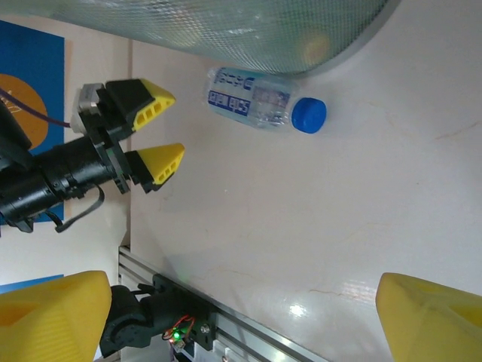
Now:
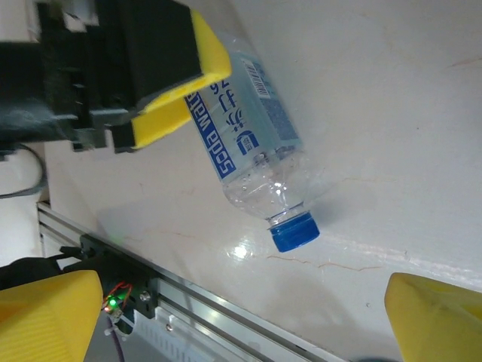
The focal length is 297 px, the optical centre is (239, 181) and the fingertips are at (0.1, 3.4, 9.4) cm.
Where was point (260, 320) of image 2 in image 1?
[303, 350]
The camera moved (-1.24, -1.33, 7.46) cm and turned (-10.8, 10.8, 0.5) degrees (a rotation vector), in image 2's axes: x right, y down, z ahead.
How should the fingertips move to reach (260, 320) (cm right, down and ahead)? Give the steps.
Match in image 1: (303, 350)
Lens distortion: small
Corrected for the turn = (303, 350) rotated by (10.8, -10.8, -0.5) degrees = (244, 279)
Parallax in y = 279 - 320 = -41 px
Pixels from centre = 279 - 181 = 98 px
Depth = (focal length * move down - pixels from centre * move ahead) / parallax = (297 * (-1.33) - 98 * 7.46) / (-41) = (-395.01 - 731.08) / (-41) = -1126.09 / (-41) = 27.5 cm
Right of the camera = (x - centre x) * depth / focal length = (260 - 239) * 27.5 / 297 = 1.9 cm
Down from the camera = (y - centre y) * depth / focal length = (320 - 181) * 27.5 / 297 = 12.9 cm
From the fingertips = (right, down, depth) - fingertips = (1.9, 12.9, 27.5) - (0.1, 3.4, 9.4) = (1.8, 9.5, 18.1) cm
Between the fingers? no
